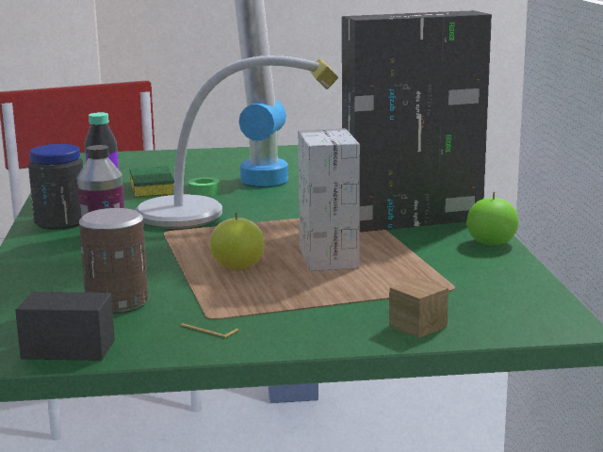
The estimated depth of the box @ (65, 326) from the camera is 3 feet.
The z-distance from the camera to pixel (472, 194) is 5 feet.
The distance from the camera to the sponge @ (152, 181) comes out to 5 feet.
